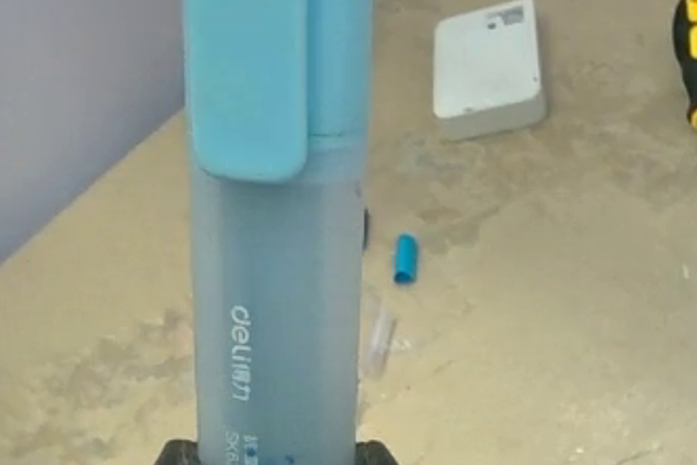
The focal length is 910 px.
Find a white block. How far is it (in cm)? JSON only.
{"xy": [484, 40], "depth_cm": 61.6}
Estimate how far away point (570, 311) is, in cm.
49.4
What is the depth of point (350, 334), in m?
0.12
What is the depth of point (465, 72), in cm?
60.4
